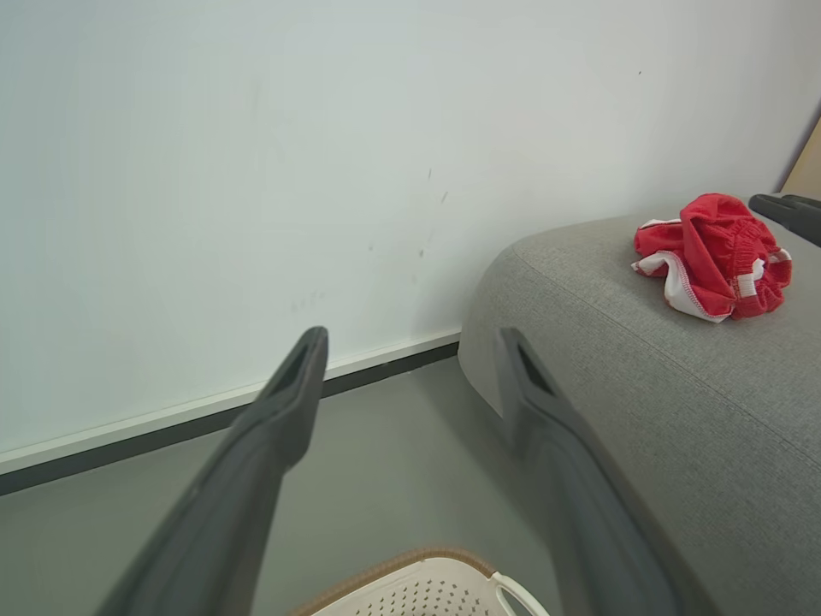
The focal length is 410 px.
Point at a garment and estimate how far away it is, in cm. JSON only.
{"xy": [712, 251], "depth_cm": 41.7}
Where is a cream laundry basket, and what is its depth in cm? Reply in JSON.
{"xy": [435, 583], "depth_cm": 41.2}
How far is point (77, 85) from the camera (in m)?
0.355
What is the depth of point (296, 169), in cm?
49.6
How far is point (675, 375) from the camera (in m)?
0.401
